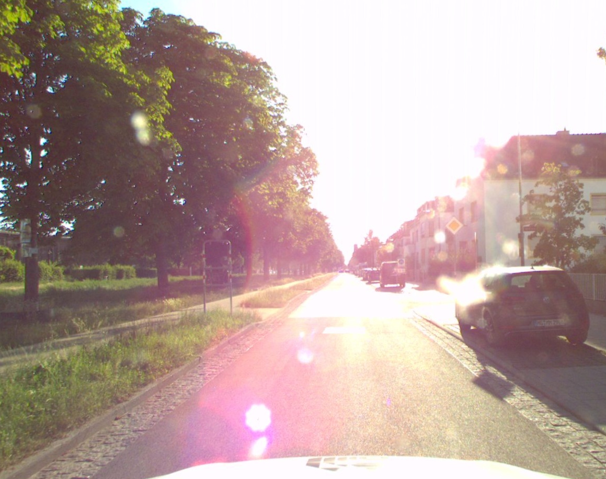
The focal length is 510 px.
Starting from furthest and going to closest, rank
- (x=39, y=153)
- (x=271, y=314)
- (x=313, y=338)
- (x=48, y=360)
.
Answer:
1. (x=271, y=314)
2. (x=39, y=153)
3. (x=313, y=338)
4. (x=48, y=360)

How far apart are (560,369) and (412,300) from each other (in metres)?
16.6

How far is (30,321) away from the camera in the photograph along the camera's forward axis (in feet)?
42.0

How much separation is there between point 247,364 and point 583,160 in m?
36.7

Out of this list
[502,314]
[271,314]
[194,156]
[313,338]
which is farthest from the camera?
[194,156]

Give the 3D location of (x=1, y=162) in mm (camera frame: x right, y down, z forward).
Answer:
(-8475, -2111, 15285)

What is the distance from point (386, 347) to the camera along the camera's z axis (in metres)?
9.11

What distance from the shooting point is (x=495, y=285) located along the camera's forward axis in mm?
9049

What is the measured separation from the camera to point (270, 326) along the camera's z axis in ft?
44.2

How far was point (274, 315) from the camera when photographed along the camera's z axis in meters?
16.7

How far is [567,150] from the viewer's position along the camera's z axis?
37.9 metres

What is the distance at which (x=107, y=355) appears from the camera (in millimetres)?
7886

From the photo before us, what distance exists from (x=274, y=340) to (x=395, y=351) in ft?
9.33

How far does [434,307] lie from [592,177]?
2218 cm

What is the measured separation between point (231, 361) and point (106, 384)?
2.55 m

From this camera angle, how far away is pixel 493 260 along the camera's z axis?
114 ft

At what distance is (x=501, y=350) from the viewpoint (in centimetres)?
860

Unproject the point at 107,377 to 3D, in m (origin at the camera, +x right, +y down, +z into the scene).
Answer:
(-2.26, 1.62, 6.09)

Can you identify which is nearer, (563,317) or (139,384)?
(139,384)

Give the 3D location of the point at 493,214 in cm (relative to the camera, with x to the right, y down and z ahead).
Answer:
(1358, -172, 3500)

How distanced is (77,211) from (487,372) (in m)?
18.1

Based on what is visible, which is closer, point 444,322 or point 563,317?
point 563,317

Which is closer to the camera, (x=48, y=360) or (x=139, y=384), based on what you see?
(x=139, y=384)
